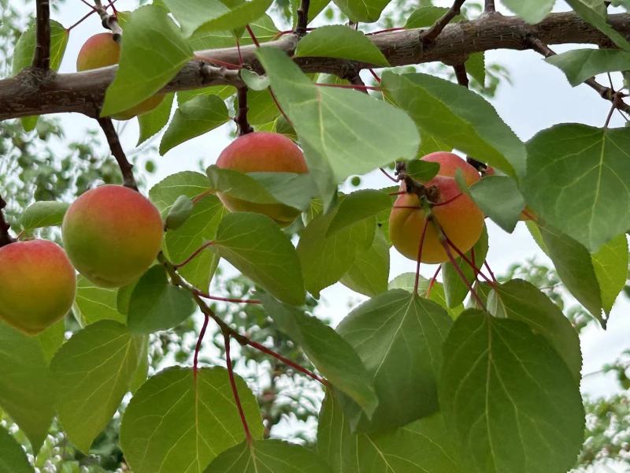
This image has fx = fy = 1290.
Q1. Determine whether the apricot near (443, 214) is wider than 0.02 m.
A) No B) Yes
A1. B

Q2. Give an estimate of the overall length of the green leaf near (337, 125).
A) 0.069 m B) 0.142 m
A2. A

Q3. Before I do anything, I need to know how wide the tree branch near (118, 153) is.
A3. 0.006 m

Q4. I'm trying to figure out if the apricot near (443, 214) or the green leaf near (337, 125) is closer to the camera. Which?
A) the apricot B) the green leaf
A4. B

